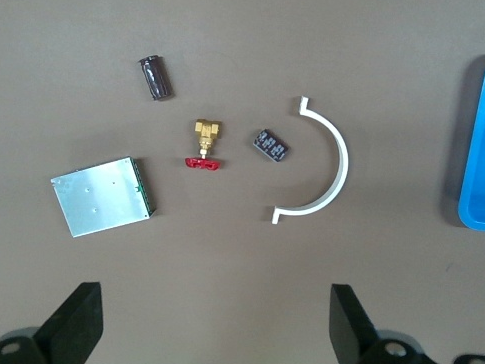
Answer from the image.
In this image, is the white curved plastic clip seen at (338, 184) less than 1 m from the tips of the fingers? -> Yes.
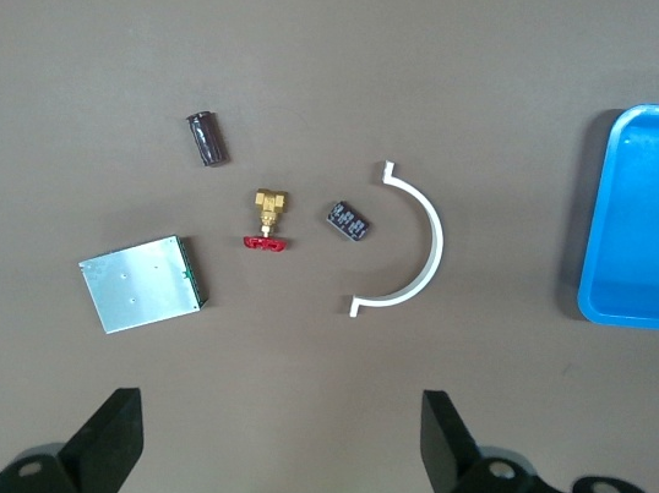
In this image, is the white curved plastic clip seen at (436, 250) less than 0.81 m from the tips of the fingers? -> Yes.
